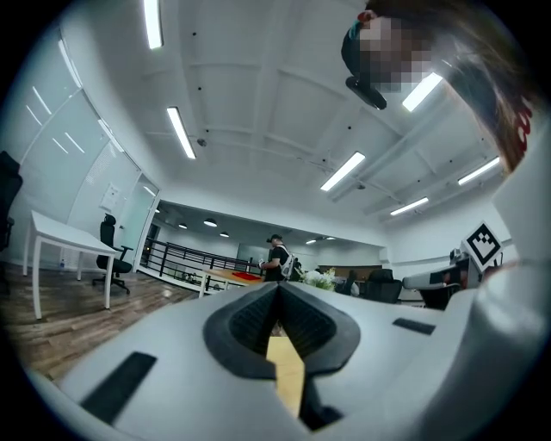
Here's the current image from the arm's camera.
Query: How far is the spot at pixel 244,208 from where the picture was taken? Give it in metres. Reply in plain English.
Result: The spot at pixel 244,208 appears at a camera distance of 3.346 m.
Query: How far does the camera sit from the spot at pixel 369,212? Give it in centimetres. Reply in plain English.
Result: The estimated depth of the spot at pixel 369,212 from the camera is 409.2 cm.
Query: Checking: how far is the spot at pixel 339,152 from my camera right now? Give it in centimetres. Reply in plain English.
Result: The camera is separated from the spot at pixel 339,152 by 260.5 cm.
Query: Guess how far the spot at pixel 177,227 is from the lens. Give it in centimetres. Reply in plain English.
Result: Along the camera's viewing axis, the spot at pixel 177,227 is 480.0 cm out.
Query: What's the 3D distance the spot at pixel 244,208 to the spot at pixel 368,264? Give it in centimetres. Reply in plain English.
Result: Straight-line distance, the spot at pixel 244,208 to the spot at pixel 368,264: 542.6 cm.
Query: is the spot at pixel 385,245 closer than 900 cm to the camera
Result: yes
